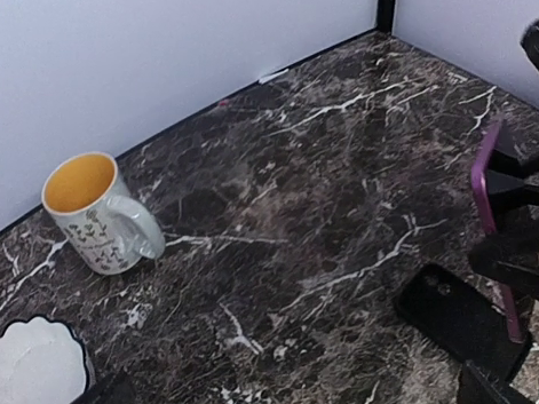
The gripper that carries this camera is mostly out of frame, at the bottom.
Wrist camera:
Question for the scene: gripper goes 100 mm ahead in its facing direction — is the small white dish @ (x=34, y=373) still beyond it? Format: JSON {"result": true}
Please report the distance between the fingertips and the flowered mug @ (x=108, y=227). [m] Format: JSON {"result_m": 0.326}
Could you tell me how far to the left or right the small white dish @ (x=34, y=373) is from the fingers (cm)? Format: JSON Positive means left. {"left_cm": 27.1}
